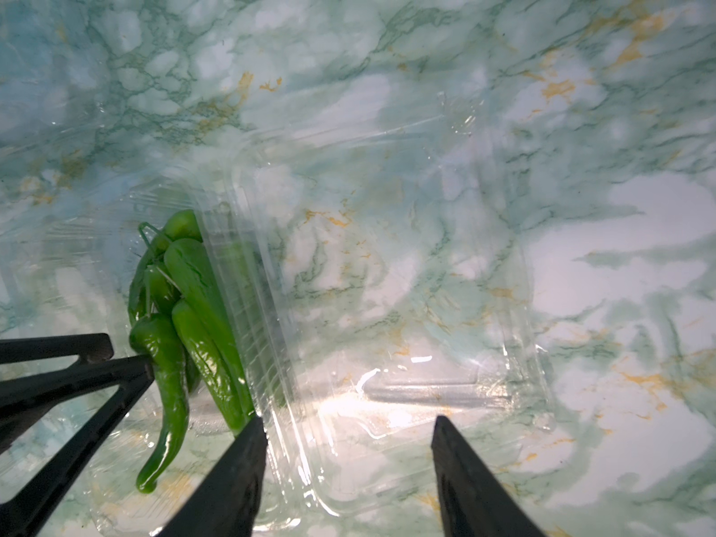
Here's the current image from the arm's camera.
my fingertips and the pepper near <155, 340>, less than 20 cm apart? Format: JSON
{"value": true}
